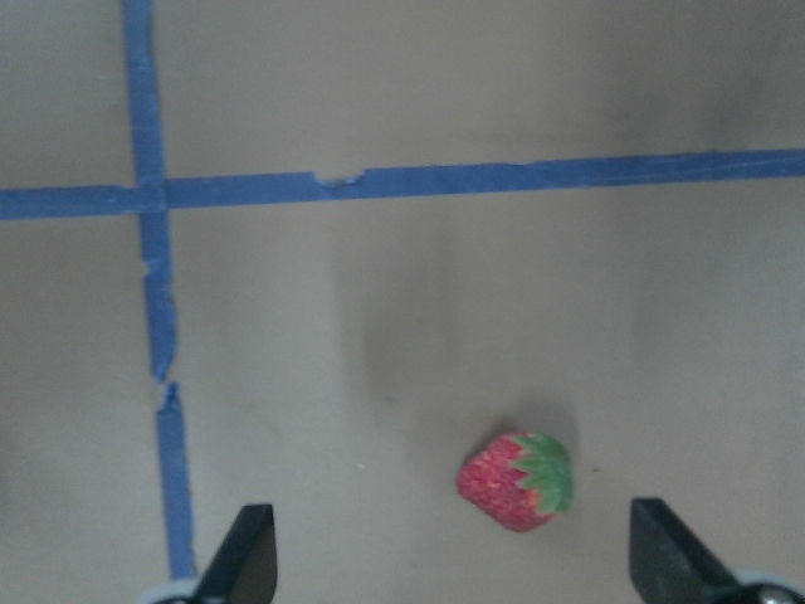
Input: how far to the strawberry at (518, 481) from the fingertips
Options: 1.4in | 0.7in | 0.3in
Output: 1.4in
